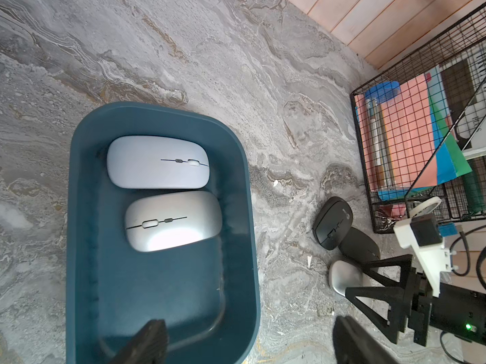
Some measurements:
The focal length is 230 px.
### Is it true that the part of the storage box at (159, 116) is anywhere but the right half of the image?
yes

### Which side of the gripper, right or left, faces toward the silver-grey mouse at (174, 220) in the camera image?
left

